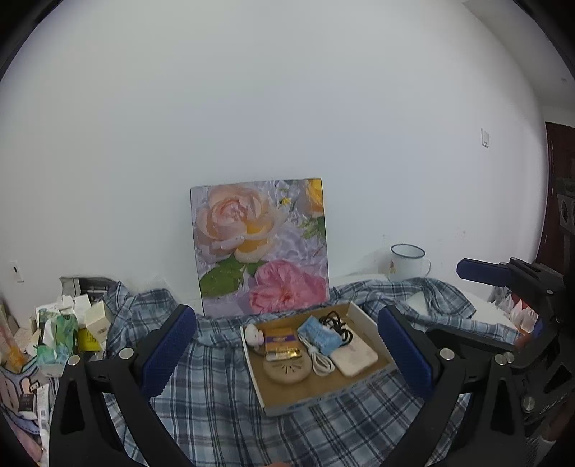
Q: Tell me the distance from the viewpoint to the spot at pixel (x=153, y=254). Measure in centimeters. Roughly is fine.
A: 49cm
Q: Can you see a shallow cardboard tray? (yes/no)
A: Yes
